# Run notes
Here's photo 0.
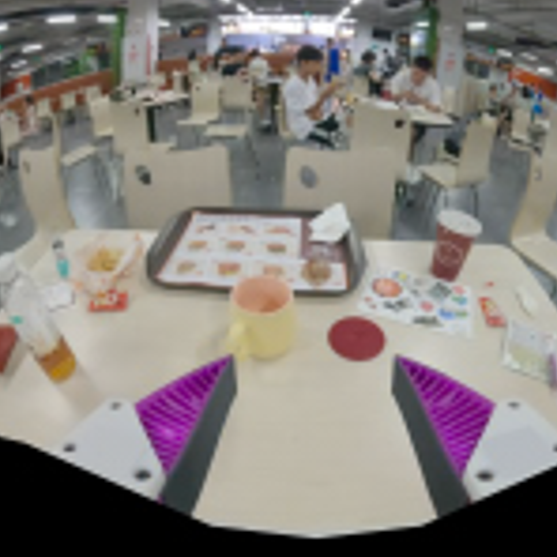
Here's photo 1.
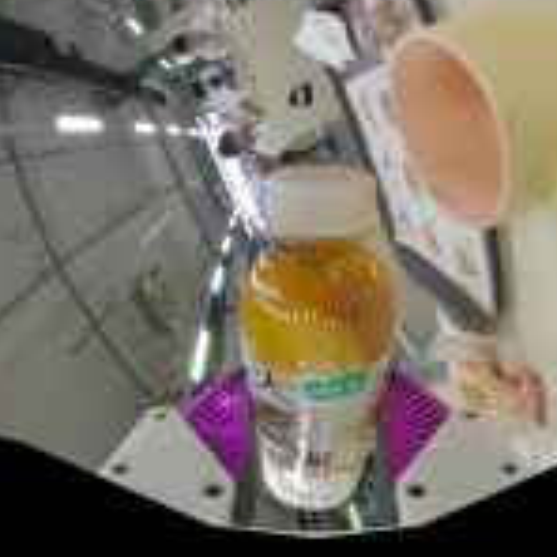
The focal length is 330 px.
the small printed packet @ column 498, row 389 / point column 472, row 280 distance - 13 centimeters
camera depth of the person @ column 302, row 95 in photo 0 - 232 centimeters
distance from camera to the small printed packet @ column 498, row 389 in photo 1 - 29 centimeters
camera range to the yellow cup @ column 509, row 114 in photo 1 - 7 centimeters
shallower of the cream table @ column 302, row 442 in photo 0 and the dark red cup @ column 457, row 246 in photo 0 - The cream table
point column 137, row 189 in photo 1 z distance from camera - 597 centimeters
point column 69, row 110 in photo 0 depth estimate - 546 centimeters
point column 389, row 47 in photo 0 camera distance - 598 centimeters
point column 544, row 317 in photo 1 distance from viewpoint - 21 centimeters
